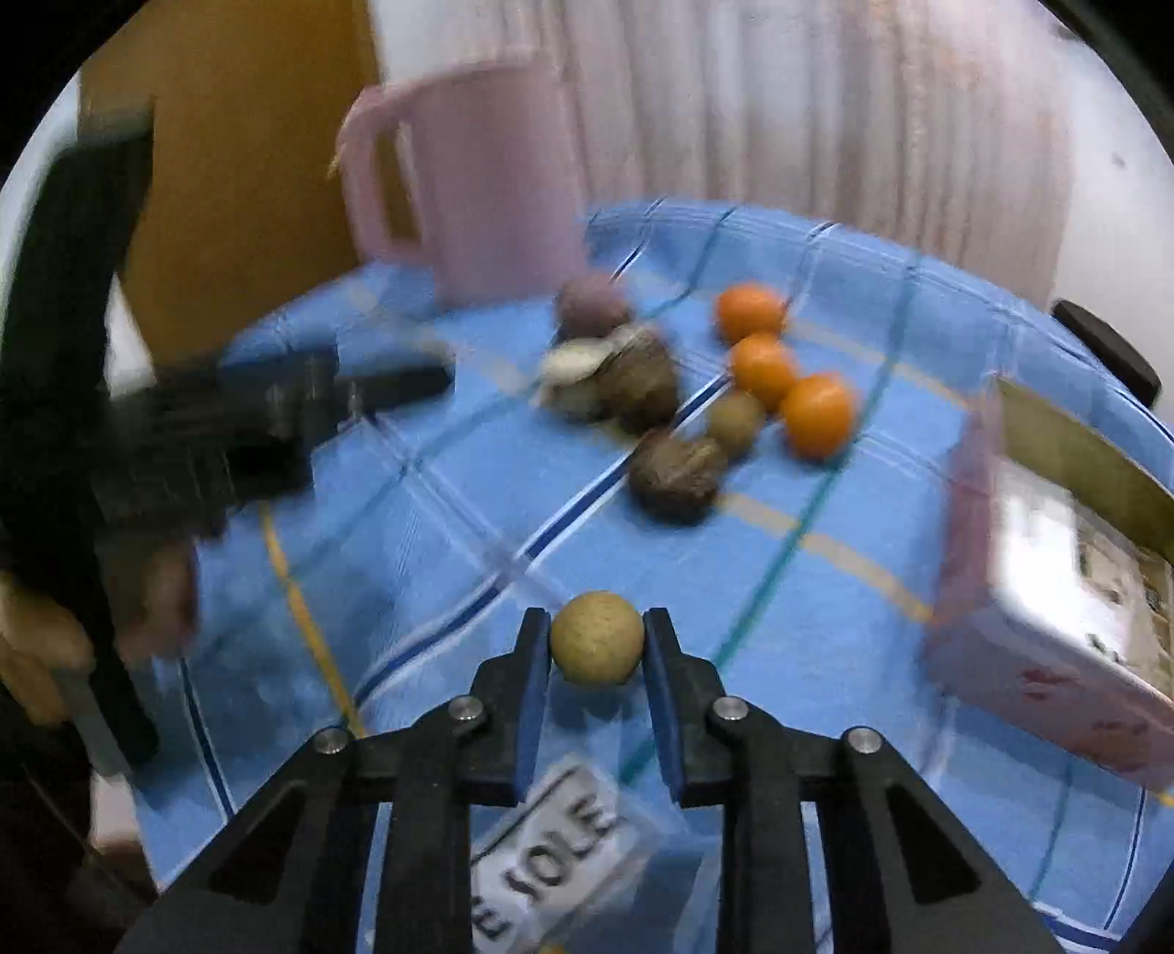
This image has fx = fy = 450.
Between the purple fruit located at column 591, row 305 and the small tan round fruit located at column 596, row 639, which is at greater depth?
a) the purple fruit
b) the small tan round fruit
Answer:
a
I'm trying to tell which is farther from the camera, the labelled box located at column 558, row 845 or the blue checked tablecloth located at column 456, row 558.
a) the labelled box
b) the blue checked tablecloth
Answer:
b
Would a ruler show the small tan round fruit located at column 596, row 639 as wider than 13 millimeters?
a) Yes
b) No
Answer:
a
